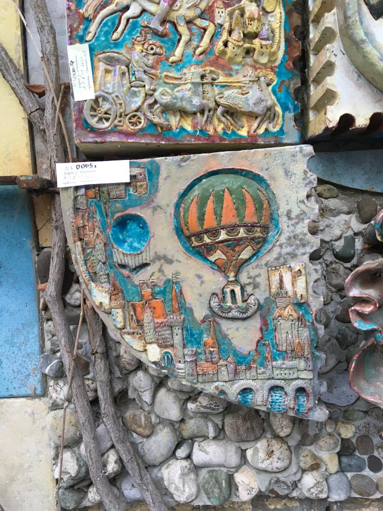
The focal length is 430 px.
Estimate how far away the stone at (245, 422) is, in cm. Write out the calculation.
Opposite edges: (223, 424), (263, 424)
Actual size ≈ 7.8 cm
Size in the image = 263 - 223 = 40 px
Distance = focal length × actual size / size in the image = 430 × 7.8 / 40 = 83.8 cm
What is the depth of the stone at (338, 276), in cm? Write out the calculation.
Opposite edges: (341, 263), (331, 287)
Actual size ≈ 5.1 cm
Size in the image = √((341 - 331)² + (287 - 263)²) = 26 px
Distance = focal length × actual size / size in the image = 430 × 5.1 / 26 = 84.3 cm
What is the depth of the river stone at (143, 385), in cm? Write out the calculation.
Opposite edges: (134, 374), (152, 403)
Actual size ≈ 6.5 cm
Size in the image = √((152 - 134)² + (403 - 374)²) = 34 px
Distance = focal length × actual size / size in the image = 430 × 6.5 / 34 = 82.2 cm
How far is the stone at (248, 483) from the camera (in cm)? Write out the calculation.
Opposite edges: (242, 465), (250, 500)
Actual size ≈ 7.2 cm
Size in the image = √((250 - 242)² + (500 - 465)²) = 36 px
Distance = focal length × actual size / size in the image = 430 × 7.2 / 36 = 86.0 cm
